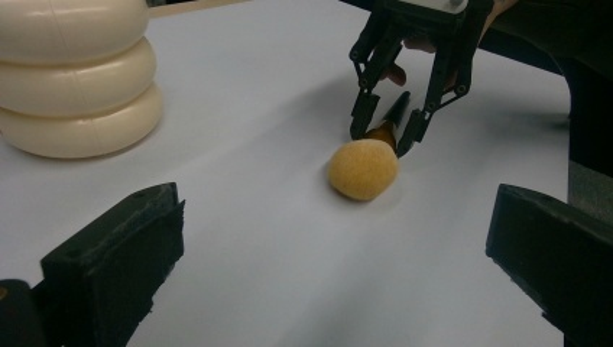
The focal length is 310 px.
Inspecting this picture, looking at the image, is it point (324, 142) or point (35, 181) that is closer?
point (35, 181)

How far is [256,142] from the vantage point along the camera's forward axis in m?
0.257

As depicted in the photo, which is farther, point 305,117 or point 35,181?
point 305,117

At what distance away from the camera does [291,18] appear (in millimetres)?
495

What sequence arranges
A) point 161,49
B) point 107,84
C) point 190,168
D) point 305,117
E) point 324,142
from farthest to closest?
point 161,49, point 305,117, point 324,142, point 190,168, point 107,84

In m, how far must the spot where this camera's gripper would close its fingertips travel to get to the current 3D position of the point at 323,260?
0.086

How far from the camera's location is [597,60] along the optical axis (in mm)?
277

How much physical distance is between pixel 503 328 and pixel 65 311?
0.205m

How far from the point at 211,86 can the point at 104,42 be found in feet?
0.452

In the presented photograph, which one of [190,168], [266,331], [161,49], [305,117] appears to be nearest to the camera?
[266,331]

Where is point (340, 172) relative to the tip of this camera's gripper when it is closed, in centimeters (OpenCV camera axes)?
(1.3, -0.8, 10.1)

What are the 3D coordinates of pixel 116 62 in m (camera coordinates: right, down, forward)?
(-0.114, -0.067, 0.187)

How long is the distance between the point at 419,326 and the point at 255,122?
0.198 meters

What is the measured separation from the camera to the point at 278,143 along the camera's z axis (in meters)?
0.261

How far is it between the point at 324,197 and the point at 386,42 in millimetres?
125

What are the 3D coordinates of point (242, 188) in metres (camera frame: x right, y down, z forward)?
(-0.045, 0.010, 0.218)

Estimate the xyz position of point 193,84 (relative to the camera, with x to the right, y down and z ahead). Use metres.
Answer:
(-0.111, -0.087, 0.306)

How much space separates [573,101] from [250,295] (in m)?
0.472

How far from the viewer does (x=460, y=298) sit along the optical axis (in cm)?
18.4

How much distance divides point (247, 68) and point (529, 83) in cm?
40.5

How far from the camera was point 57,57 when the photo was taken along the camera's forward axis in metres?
0.163

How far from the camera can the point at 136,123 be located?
0.218 metres

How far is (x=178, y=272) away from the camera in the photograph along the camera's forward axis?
167 mm

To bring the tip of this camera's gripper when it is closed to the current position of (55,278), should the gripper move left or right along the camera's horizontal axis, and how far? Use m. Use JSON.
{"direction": "left", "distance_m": 0.054}

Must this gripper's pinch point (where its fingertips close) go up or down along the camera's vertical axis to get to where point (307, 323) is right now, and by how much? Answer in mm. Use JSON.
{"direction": "down", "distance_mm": 69}

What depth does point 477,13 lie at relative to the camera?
20.4 cm
